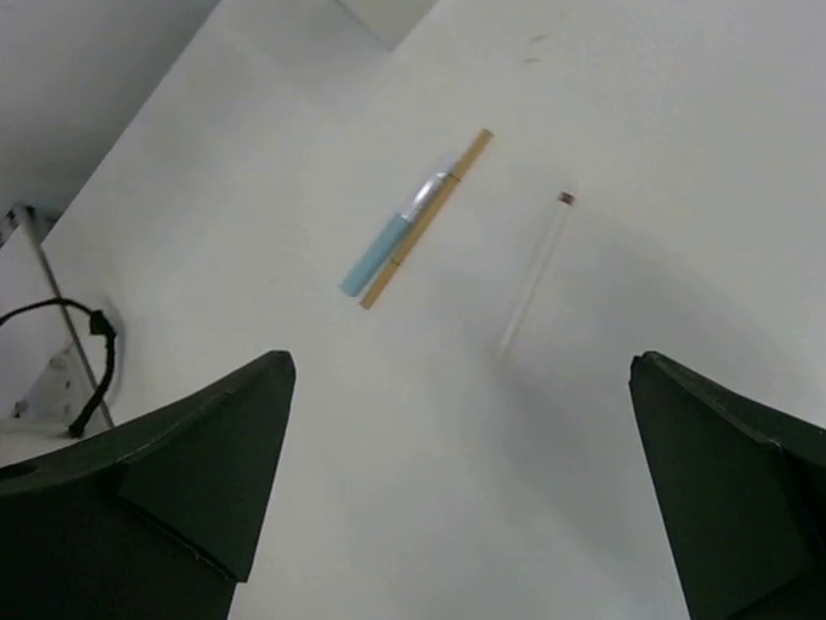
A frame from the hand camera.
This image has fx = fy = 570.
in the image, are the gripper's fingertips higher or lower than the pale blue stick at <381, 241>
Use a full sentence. The gripper's fingertips are lower in the image.
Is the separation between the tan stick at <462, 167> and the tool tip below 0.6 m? yes
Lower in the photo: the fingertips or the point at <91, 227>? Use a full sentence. The fingertips are lower in the photo.
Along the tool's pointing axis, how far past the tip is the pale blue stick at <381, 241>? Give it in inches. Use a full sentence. The forward offset of the pale blue stick at <381, 241> from the gripper's fingertips along the approach axis is 8.2 in.
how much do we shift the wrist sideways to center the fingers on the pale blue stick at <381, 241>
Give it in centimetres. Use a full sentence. The off-center distance of the pale blue stick at <381, 241> from the gripper centerline is 6.0 cm left.
